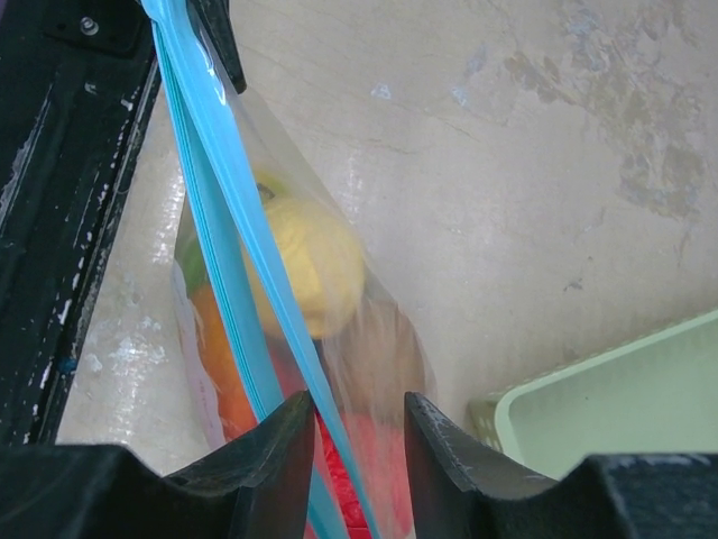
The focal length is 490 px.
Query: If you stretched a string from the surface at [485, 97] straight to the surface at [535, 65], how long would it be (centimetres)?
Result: 6.3 cm
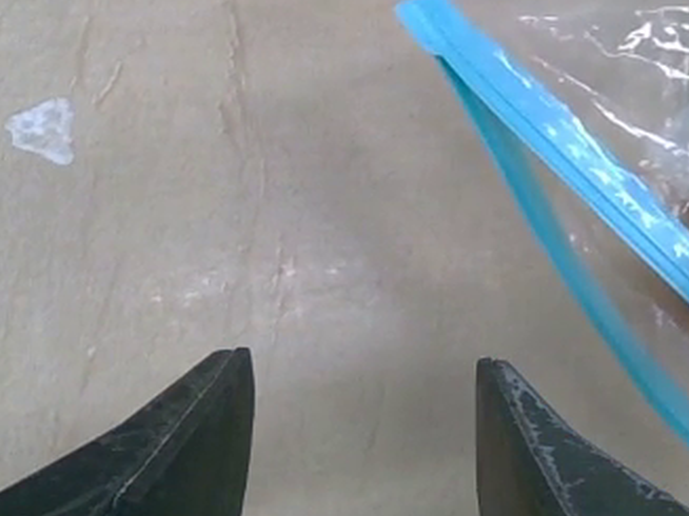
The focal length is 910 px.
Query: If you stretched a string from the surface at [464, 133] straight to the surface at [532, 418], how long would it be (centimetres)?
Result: 16.9 cm
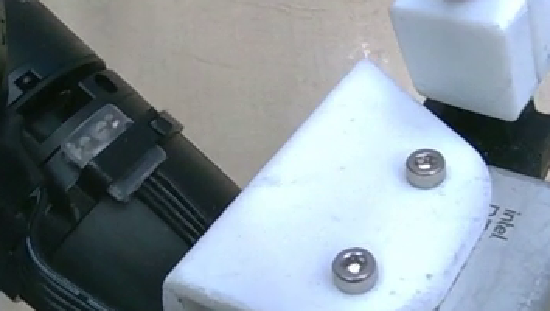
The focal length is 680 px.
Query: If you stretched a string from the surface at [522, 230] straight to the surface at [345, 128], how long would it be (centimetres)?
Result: 2.9 cm
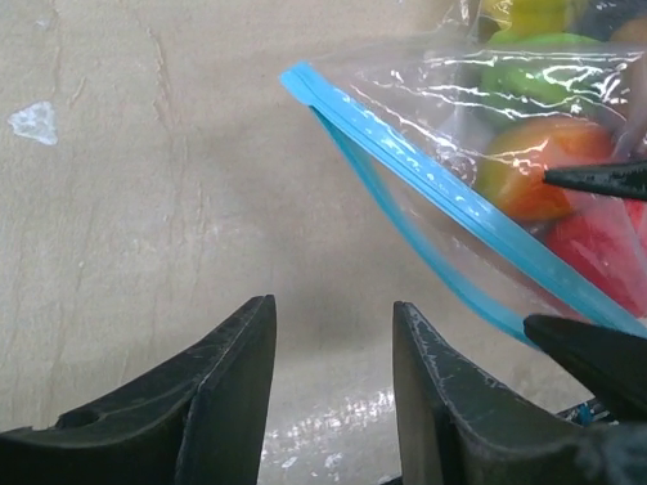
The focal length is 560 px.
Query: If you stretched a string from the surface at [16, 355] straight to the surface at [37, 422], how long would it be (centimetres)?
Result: 2.6 cm
